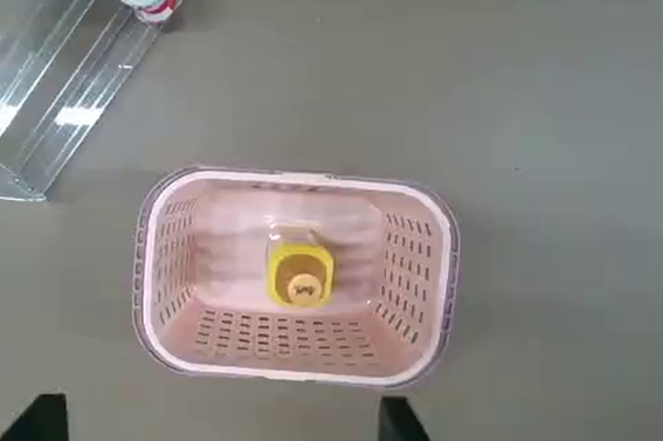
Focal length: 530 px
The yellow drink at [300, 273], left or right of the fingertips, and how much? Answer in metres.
Just about 0.044m right.

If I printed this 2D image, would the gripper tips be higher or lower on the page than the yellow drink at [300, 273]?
The gripper tips are lower in the 2D image.

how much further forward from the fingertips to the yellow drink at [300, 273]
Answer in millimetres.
Still 316mm.

